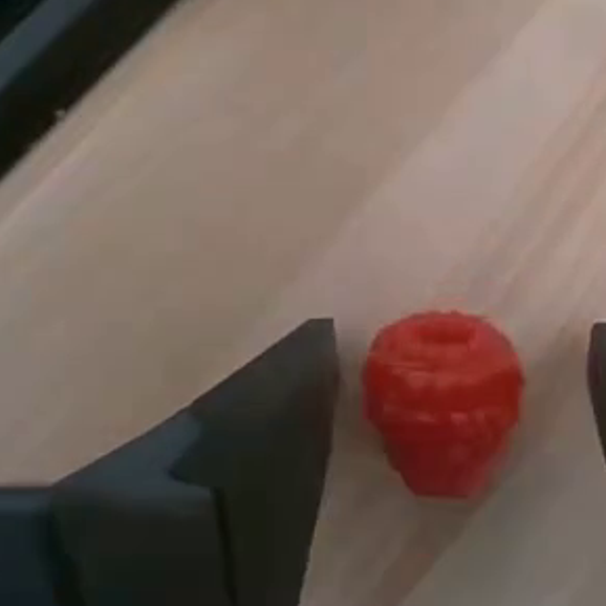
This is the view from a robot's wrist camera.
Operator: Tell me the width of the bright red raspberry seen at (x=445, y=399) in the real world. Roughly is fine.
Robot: 2 centimetres
